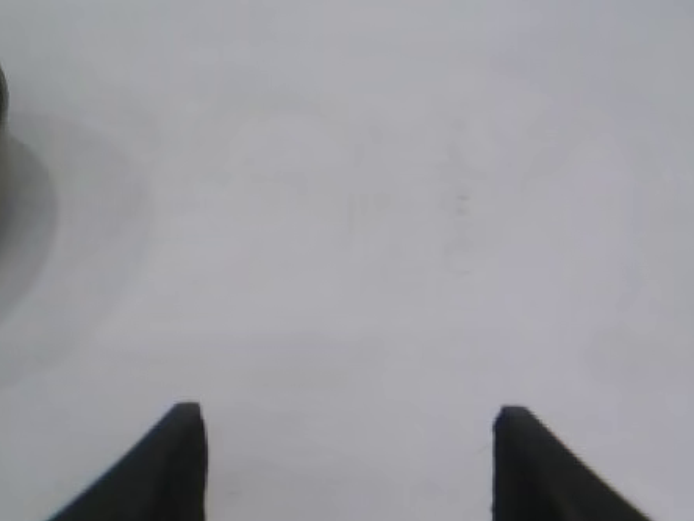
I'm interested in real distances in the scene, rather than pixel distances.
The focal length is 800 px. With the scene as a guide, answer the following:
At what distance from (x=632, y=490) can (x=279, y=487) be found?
0.492 ft

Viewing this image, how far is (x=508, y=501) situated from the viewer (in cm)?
11.1

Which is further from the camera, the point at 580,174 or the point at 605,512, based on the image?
the point at 580,174

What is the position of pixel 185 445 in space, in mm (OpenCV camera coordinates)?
(-21, 24, 106)

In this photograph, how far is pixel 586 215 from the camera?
1.476 ft

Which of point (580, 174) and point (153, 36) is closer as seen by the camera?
point (580, 174)

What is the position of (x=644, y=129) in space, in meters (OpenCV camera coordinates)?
(0.185, -0.082, 0.499)

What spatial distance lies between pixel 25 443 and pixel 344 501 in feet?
0.47

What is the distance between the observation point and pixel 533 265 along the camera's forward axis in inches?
16.77

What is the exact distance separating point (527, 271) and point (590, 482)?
1.090ft

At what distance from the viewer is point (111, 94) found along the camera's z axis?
1.736ft

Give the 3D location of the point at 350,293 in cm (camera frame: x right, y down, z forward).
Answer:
(0.2, 1.7, 41.5)

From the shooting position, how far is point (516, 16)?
0.58 meters

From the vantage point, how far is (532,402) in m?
0.37

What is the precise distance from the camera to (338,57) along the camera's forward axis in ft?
1.82

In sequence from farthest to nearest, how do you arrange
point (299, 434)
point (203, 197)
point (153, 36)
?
point (153, 36), point (203, 197), point (299, 434)

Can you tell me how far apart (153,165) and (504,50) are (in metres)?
0.25

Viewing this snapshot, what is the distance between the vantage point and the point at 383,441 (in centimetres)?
35.8

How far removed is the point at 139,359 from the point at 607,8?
1.387 feet

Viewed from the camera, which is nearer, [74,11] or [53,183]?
[53,183]

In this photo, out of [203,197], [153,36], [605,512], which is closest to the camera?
[605,512]

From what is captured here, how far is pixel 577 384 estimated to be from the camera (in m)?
0.38

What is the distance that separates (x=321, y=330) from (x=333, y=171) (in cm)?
11.8
